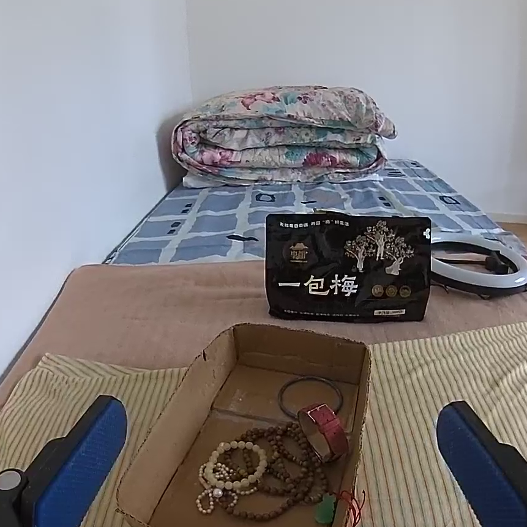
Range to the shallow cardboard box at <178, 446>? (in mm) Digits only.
336
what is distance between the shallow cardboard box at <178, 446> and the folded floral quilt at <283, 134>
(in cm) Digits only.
107.0
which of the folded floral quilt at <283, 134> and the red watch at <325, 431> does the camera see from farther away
folded floral quilt
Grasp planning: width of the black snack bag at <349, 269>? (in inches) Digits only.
6.0
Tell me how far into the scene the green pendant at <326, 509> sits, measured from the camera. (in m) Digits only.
0.286
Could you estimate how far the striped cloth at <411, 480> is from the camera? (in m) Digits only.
0.313
